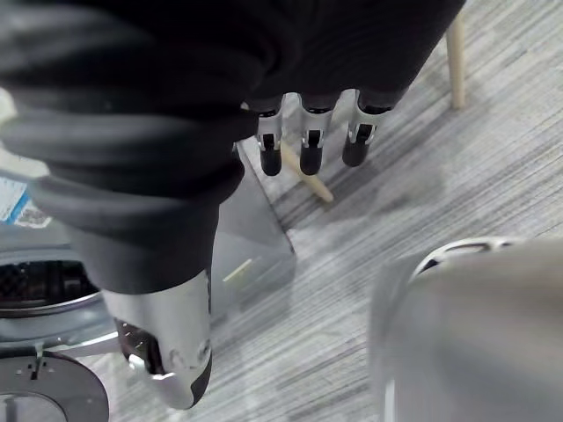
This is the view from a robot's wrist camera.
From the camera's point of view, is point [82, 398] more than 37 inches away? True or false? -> False
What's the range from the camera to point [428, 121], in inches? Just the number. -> 23.6
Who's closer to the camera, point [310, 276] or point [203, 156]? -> point [203, 156]
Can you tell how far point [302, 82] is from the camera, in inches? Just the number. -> 3.3
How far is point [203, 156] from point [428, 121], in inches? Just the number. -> 27.0
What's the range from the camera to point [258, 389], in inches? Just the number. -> 27.1
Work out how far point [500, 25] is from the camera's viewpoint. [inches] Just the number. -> 22.1
